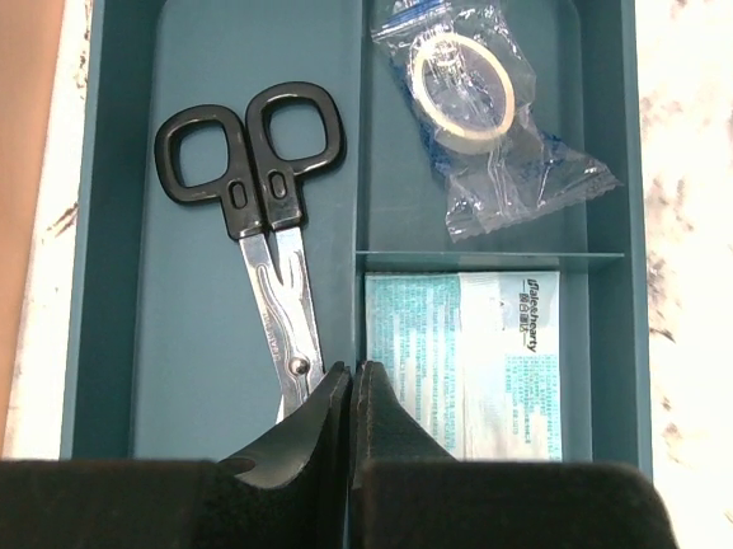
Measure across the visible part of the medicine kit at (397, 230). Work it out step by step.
True size ~ 15.8 cm
Opposite edges: (79, 221), (643, 237)
Apparent size = sqrt((643 - 79)**2 + (237 - 221)**2) = 564 px
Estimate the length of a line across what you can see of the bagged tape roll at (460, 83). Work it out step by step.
True size ~ 2.8 cm
Opposite edges: (423, 111), (505, 70)
Apparent size = sqrt((505 - 423)**2 + (111 - 70)**2) = 92 px
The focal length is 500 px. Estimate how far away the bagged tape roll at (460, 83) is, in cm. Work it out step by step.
Distance from the camera = focal length * true size / apparent size = 500 * 2.8 / 92 = 15.2 cm
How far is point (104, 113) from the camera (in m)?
0.14
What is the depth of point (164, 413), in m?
0.16
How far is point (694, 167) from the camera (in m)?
0.16
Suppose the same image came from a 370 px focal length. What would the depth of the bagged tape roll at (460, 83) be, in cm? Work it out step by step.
Distance from the camera = focal length * true size / apparent size = 370 * 2.8 / 92 = 11.3 cm
